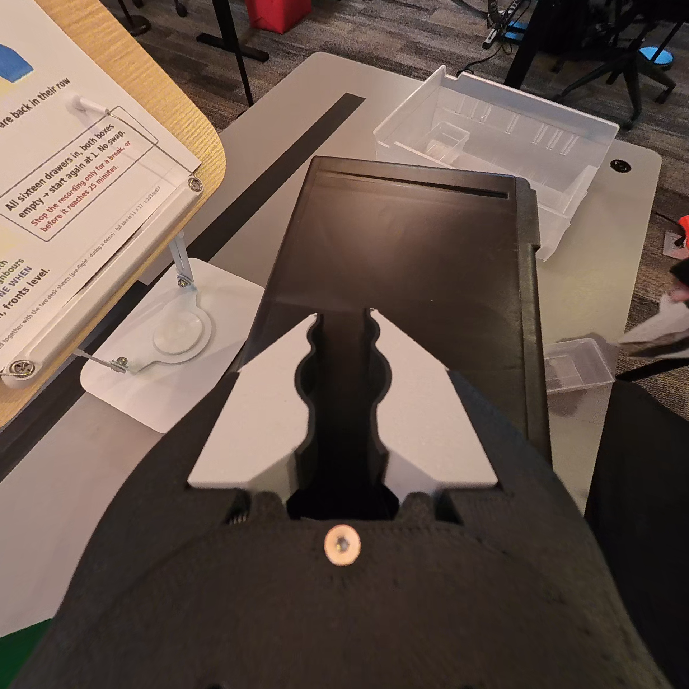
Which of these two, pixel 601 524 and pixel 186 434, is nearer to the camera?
pixel 186 434

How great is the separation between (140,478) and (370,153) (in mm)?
622

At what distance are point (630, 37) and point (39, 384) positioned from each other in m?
3.526

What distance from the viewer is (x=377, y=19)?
2.155 m

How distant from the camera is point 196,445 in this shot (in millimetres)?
70

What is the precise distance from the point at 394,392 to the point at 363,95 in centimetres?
75.8

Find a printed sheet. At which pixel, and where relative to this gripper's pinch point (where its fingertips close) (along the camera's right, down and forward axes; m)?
(74, 168), offset (-0.205, -0.118, 0.068)

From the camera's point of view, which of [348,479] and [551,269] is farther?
[551,269]

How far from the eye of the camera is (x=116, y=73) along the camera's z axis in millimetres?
238

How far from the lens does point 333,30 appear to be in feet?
6.866

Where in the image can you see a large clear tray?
(484, 149)

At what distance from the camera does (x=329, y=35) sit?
2.065 meters

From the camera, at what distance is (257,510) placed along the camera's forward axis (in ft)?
0.187

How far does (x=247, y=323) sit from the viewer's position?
39.9 centimetres

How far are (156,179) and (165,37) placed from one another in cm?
293.2

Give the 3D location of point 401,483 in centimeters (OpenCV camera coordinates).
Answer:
(1.4, 3.3, 6.9)

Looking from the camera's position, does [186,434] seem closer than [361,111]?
Yes

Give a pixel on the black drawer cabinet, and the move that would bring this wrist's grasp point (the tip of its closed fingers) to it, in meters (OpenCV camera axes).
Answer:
(410, 242), offset (0.041, -0.049, 0.030)

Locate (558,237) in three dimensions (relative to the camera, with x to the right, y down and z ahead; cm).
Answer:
(27.5, -13.8, 37.1)

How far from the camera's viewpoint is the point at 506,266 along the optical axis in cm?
17.6
